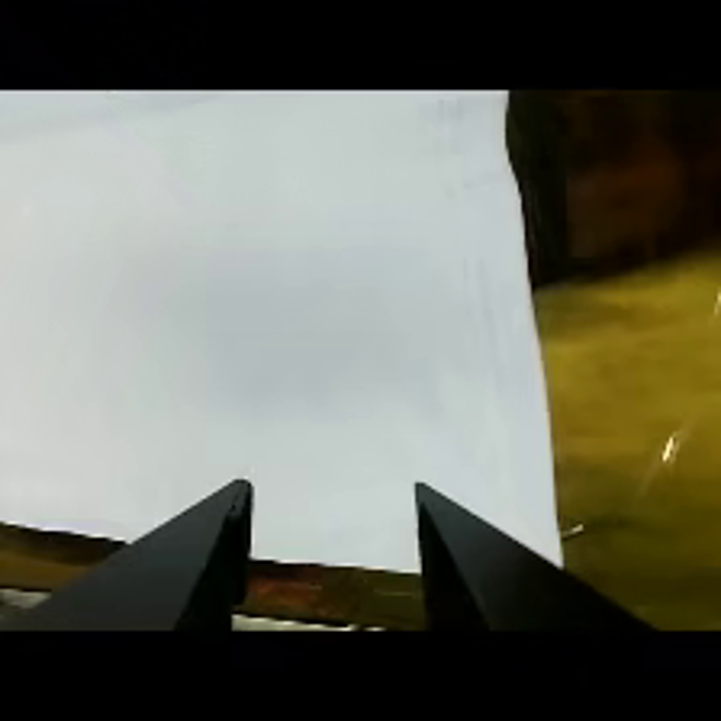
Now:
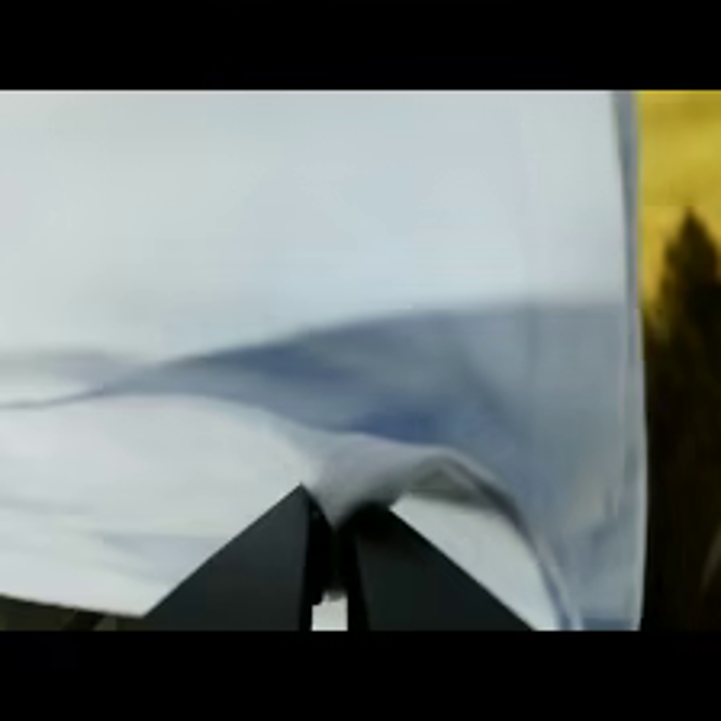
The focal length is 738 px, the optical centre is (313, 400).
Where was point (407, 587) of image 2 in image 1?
on the gripper
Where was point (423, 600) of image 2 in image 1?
on the gripper
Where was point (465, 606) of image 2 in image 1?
on the gripper
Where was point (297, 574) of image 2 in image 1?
on the gripper
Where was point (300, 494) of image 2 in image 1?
on the gripper
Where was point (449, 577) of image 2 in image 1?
on the gripper
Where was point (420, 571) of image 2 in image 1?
on the gripper
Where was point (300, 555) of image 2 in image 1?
on the gripper
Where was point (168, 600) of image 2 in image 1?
on the gripper
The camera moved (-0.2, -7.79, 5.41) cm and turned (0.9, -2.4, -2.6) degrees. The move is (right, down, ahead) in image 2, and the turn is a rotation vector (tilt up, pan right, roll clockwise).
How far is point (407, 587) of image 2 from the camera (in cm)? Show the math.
Match in image 1: it moves with the camera, so can't triangulate
Depth by eye ≈ 11.1 cm
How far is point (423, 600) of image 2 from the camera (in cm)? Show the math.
Match in image 1: it moves with the camera, so can't triangulate
Depth by eye ≈ 10.6 cm
